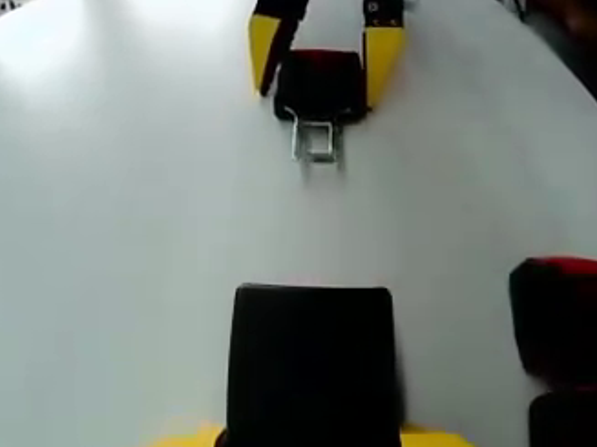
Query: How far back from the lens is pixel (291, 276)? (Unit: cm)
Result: 16 centimeters from the camera.
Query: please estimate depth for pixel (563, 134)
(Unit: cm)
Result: It's roughly 21 centimeters from the lens.
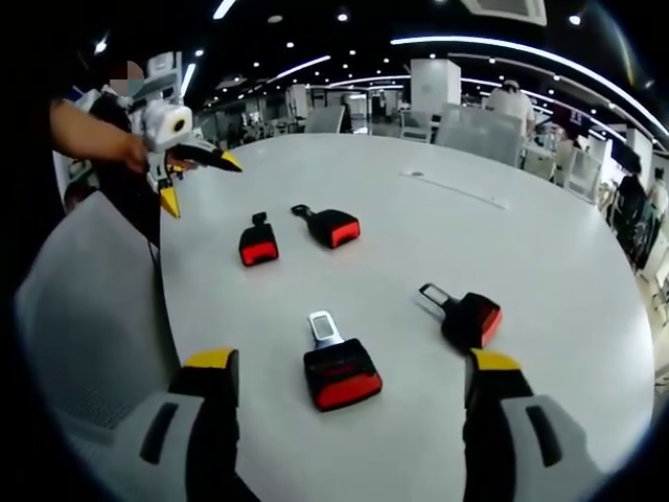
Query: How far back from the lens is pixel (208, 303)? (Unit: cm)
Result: 22 centimeters from the camera.
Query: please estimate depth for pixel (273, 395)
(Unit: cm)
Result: It's roughly 14 centimeters from the lens.
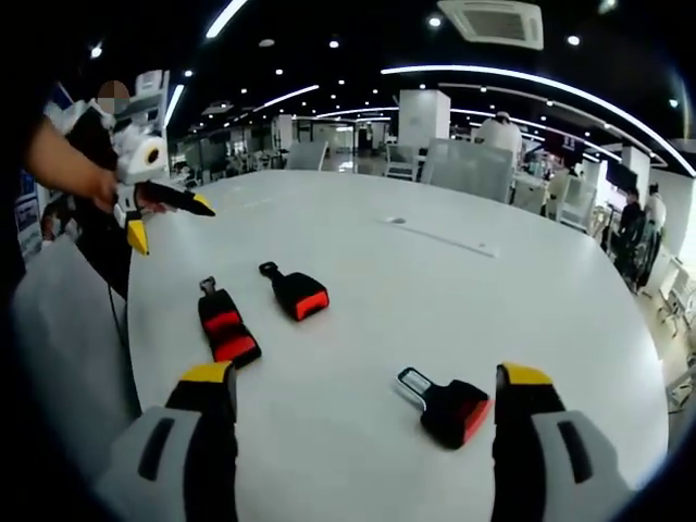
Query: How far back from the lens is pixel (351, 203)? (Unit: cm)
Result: 70 centimeters from the camera.
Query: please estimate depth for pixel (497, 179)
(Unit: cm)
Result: It's roughly 86 centimeters from the lens.
